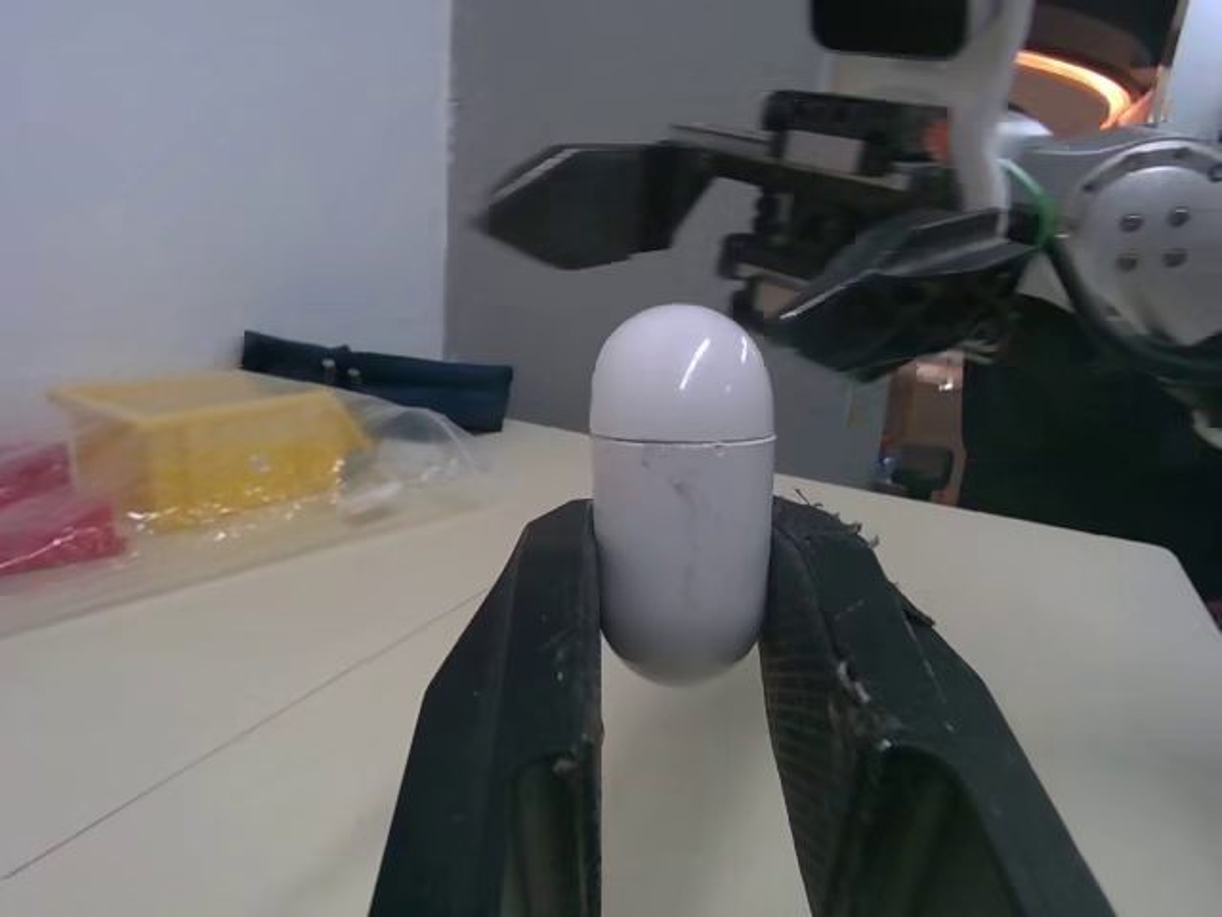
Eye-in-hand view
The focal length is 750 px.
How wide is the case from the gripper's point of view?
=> 2.0 cm
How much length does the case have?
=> 4.3 cm
